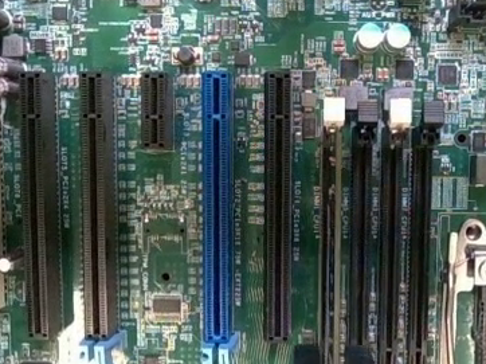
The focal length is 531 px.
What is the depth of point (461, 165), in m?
0.181
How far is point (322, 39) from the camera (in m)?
0.178
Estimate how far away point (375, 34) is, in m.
0.172
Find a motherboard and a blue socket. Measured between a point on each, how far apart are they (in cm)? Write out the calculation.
Motherboard: pixel (169, 231), depth ≈ 18.3 cm
Blue socket: pixel (216, 207), depth ≈ 17.6 cm
Offset across the image ≈ 1.9 cm
Depth offset = 18.3 - 17.6 = 0.7 cm
Straight-line distance = sqrt(offset across the image^2 + depth offset^2) = sqrt(1.9^2 + 0.7^2) = 2.0 cm
